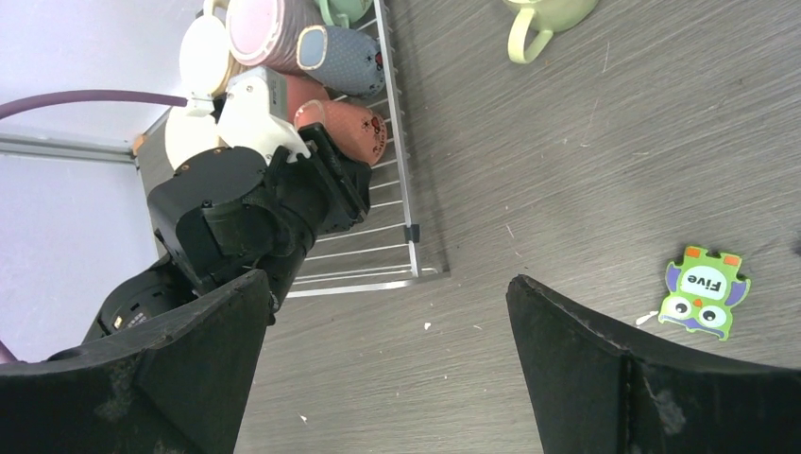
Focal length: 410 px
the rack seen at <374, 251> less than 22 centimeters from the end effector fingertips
No
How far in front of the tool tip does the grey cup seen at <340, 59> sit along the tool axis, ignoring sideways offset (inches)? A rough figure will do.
Roughly 12 inches
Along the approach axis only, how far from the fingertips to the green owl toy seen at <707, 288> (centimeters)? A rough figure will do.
Roughly 9 centimeters
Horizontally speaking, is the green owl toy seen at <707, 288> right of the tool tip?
Yes
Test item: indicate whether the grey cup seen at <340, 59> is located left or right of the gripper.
Left
